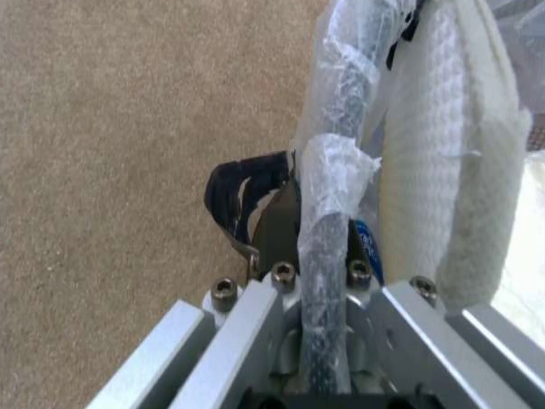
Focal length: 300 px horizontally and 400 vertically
Next, the distance between the surface at (77,391) and the surface at (277,101). Answer in centimeters. Answer in JSON.
Answer: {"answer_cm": 37.1}
Camera distance of the surface at (194,123) (centimeters)? Answer in JSON.
Answer: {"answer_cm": 40.7}
From where the camera stands, is the surface at (263,51) or the surface at (77,391) closer? Answer in JSON.
Answer: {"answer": "surface at (77,391)"}
The surface at (277,101) — depth (centimeters)? Answer in JSON.
Answer: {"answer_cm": 46.6}
Which sits closer to the camera, the surface at (308,48) or the surface at (108,268), in this frame? Answer in JSON.
Answer: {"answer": "surface at (108,268)"}
How far into the scene is the surface at (165,234), counting from the camera (centimeters)? Answer in JSON.
Answer: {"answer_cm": 35.5}
Quick check: how far is the surface at (165,234) from the surface at (108,268) (centimeters)? Answer in JSON.
Answer: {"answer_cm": 6.6}
